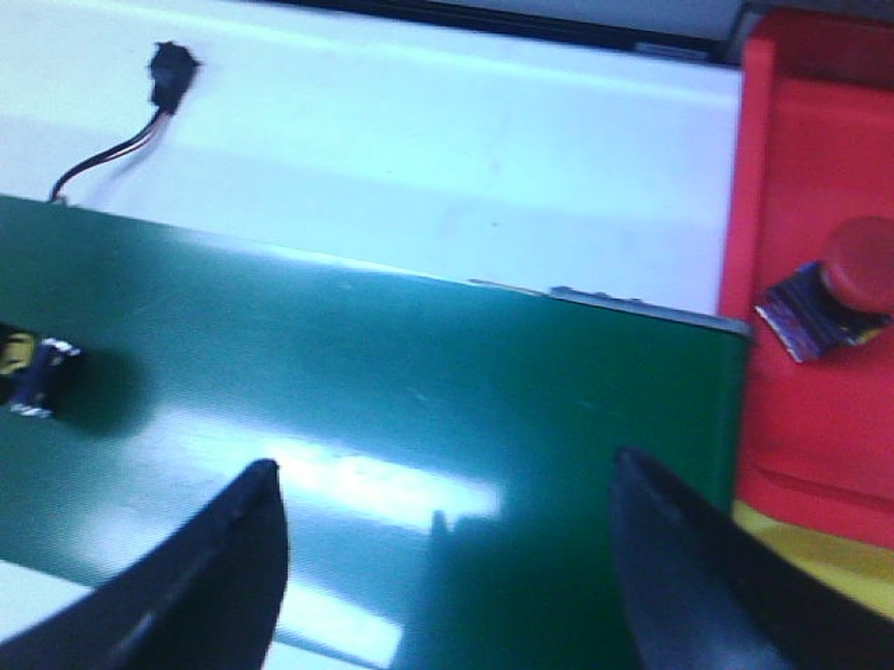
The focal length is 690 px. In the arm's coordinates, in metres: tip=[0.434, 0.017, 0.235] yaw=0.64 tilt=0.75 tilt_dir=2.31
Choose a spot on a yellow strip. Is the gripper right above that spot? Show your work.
Yellow strip: at (826, 552)
Spot straight below the gripper: (497, 555)
Gap right in the picture: about 0.135 m
Gap up in the picture: about 0.002 m
Picture right, in the arm's axes = (cos(yaw), sin(yaw)) = (cos(0.64), sin(0.64)) = (0.802, 0.597)
Picture up, in the arm's axes = (-sin(yaw), cos(yaw)) = (-0.597, 0.802)
Move = gap right * picture right + gap up * picture up = 0.135 * (0.802, 0.597) + 0.002 * (-0.597, 0.802) = (0.107, 0.082) m
Goal = tip + move = (0.434, 0.017) + (0.107, 0.082) = (0.541, 0.099) m
Length of the move = sqrt(0.107^2 + 0.082^2) = 0.135 m
Lined up (within 0.02 m)? 0.135 >= 0.02, so no
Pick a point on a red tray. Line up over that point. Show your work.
Red tray: at (805, 168)
Spot straight below the gripper: (497, 555)
Gap right in the picture: about 0.163 m
Gap up in the picture: about 0.188 m
Picture right, in the arm's axes = (cos(yaw), sin(yaw)) = (cos(0.64), sin(0.64)) = (0.802, 0.597)
Picture up, in the arm's axes = (-sin(yaw), cos(yaw)) = (-0.597, 0.802)
Move = gap right * picture right + gap up * picture up = 0.163 * (0.802, 0.597) + 0.188 * (-0.597, 0.802) = (0.018, 0.248) m
Goal = tip + move = (0.434, 0.017) + (0.018, 0.248) = (0.452, 0.265) m
Length of the move = sqrt(0.018^2 + 0.248^2) = 0.249 m
Lined up already (within 0.02 m)? 0.249 >= 0.02, so no
